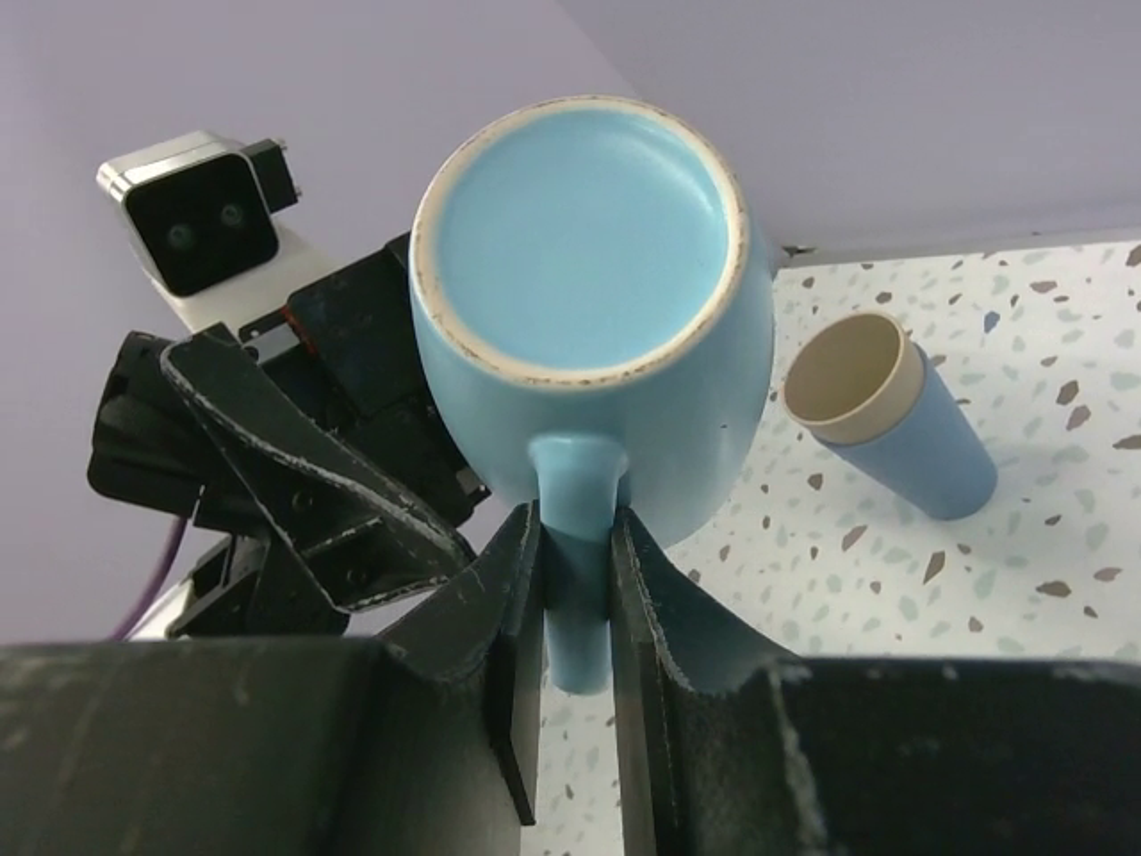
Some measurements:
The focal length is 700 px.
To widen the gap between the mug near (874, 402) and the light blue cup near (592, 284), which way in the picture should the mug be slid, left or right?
right
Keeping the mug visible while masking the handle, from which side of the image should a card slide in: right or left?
left
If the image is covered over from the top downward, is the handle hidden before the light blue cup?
no
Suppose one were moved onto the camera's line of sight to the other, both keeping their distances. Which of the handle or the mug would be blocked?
the mug
